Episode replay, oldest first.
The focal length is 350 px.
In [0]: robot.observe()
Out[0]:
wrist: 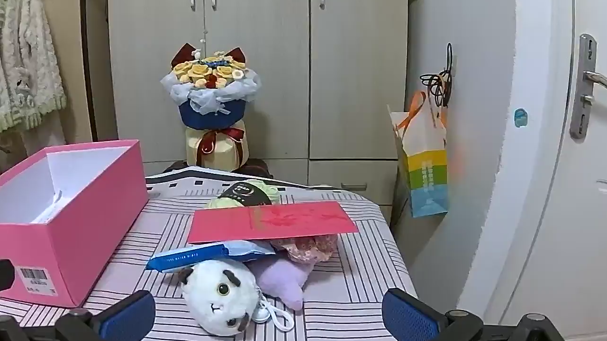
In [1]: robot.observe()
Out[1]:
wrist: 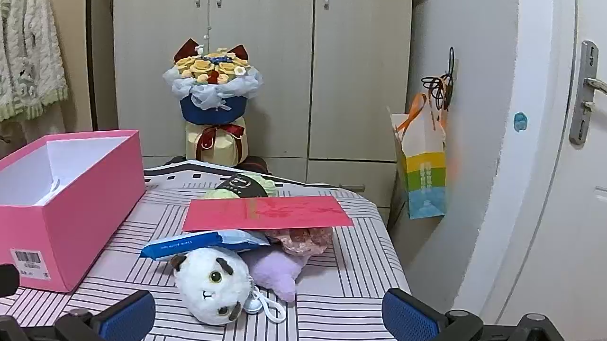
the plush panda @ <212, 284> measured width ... 6.9 cm.
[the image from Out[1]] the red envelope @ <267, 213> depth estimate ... 38.5 cm.
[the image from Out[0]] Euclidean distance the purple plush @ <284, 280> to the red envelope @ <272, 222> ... 6.5 cm.
